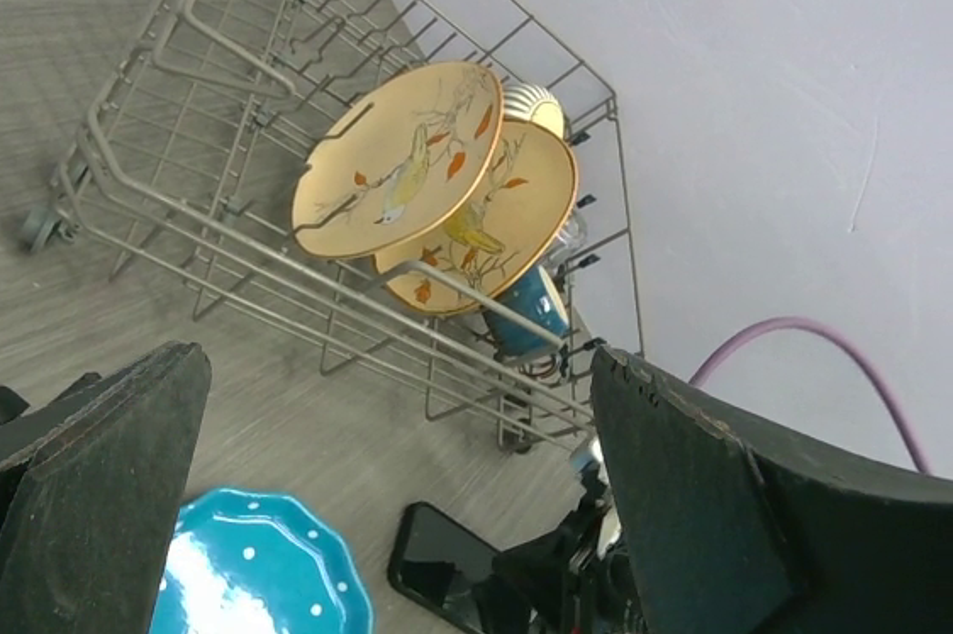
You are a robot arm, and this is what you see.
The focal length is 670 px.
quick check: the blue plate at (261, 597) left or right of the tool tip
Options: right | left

left

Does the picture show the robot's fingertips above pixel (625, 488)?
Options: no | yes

yes

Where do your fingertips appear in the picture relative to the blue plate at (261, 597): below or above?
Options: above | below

above

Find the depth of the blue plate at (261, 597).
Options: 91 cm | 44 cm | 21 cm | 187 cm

44 cm

